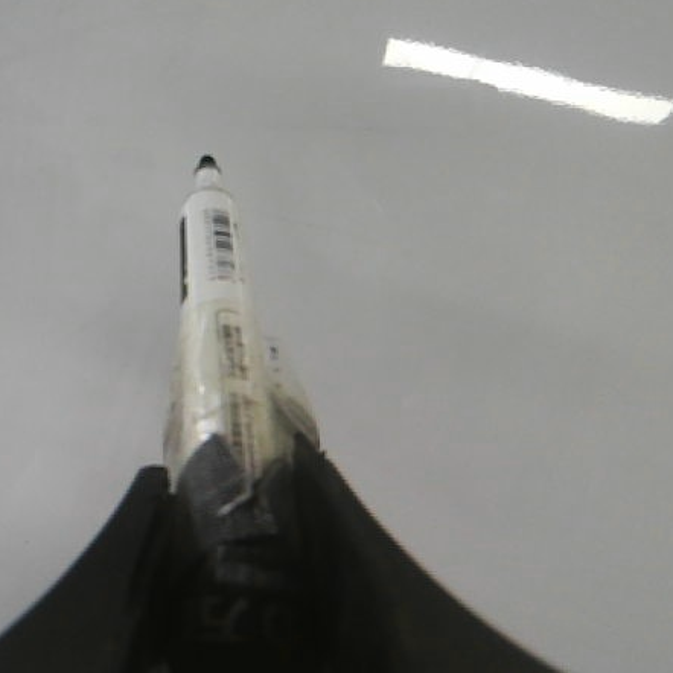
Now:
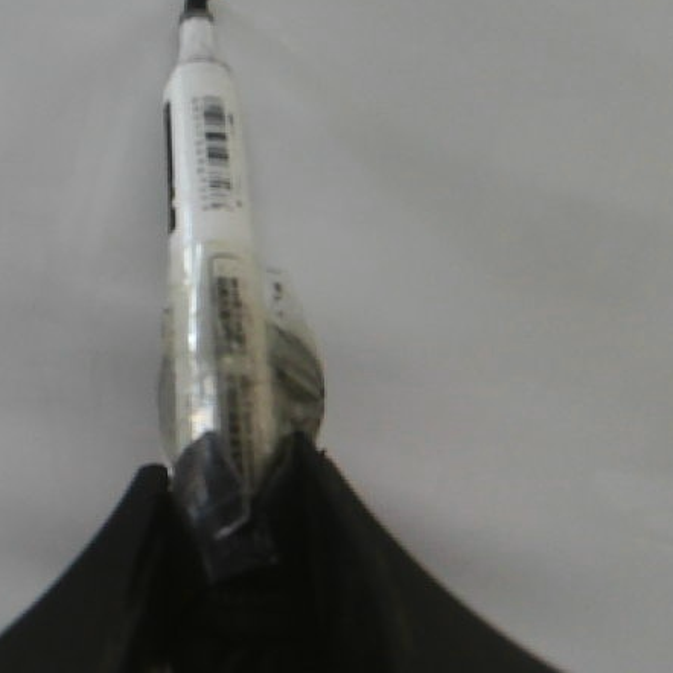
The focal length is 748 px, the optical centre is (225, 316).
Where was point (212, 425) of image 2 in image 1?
moved
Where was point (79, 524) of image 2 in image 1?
hidden
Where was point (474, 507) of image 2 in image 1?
hidden
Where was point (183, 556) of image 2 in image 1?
on the gripper
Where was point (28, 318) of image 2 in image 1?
[136, 466]
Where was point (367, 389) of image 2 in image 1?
[384, 518]
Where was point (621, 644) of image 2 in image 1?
out of view
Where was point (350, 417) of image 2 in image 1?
hidden
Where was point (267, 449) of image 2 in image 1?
moved
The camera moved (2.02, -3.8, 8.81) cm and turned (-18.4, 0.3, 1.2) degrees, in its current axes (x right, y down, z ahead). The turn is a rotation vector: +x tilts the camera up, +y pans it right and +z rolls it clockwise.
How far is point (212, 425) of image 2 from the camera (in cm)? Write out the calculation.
Match in image 1: it moved, so can't triangulate
Estimated depth ≈ 12.6 cm
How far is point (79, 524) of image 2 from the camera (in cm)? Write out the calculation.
Match in image 1: hidden, so can't triangulate
Estimated depth ≈ 26.6 cm
